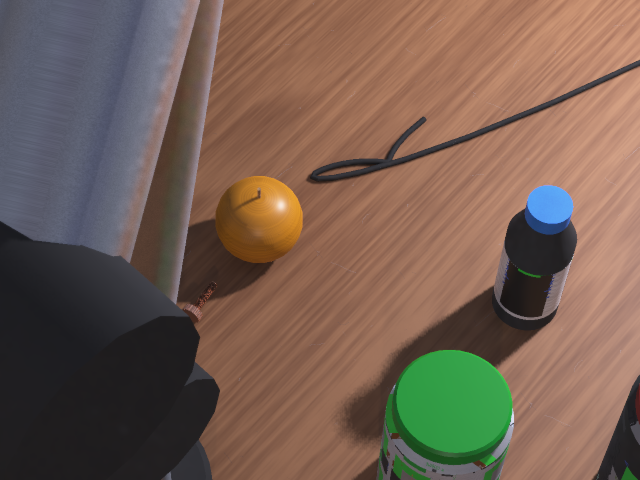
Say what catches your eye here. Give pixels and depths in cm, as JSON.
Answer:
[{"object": "bottle", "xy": [535, 260], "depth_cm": 113.3}]

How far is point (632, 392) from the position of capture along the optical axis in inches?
40.90

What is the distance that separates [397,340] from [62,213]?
623 millimetres

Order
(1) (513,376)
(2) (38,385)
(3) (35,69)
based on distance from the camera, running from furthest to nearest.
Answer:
(1) (513,376) > (3) (35,69) > (2) (38,385)

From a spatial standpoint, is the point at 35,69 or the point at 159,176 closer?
the point at 35,69

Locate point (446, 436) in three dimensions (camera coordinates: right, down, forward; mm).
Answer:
(76, 118, 1026)

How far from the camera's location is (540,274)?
1144mm

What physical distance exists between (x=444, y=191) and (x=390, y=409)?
26.2 centimetres

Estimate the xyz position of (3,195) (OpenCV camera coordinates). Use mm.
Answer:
(-111, -16, 598)

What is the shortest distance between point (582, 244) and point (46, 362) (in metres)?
0.74

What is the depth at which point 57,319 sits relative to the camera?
1.885 feet

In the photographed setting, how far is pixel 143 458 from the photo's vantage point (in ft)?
3.16

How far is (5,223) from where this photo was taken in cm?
59.6

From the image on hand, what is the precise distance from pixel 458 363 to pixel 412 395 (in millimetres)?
37

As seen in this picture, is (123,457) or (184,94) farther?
(184,94)

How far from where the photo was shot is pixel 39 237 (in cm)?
59.6

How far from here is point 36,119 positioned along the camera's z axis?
0.60m

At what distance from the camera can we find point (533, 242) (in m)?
1.13
